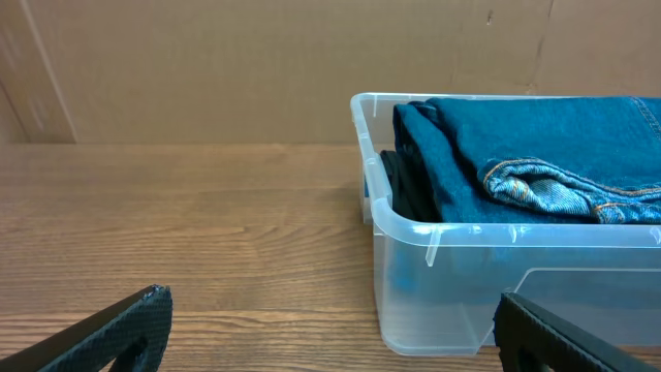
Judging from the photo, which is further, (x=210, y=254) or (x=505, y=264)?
(x=210, y=254)

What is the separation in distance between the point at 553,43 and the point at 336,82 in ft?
1.222

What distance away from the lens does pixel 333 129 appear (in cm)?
61.6

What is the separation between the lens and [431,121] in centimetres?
33.5

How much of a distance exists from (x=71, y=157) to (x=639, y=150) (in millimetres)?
773

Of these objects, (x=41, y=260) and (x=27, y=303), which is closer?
(x=27, y=303)

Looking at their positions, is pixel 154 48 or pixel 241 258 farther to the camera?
pixel 154 48

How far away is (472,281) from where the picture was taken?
0.210 meters

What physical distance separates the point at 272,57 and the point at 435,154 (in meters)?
0.382

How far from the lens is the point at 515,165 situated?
0.238 m

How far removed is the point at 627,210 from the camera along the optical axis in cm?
22.2

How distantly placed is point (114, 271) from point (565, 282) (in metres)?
0.390

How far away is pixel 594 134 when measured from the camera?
1.104 ft

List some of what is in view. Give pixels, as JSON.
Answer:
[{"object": "jeans", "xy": [537, 155]}]

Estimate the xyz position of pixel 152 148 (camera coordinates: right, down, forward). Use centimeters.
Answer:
(-32.1, -7.0, 59.3)

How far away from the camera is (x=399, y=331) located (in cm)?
25.5

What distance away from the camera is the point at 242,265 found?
0.347 m

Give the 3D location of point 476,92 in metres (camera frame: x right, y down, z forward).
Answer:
(0.255, -0.169, 0.595)
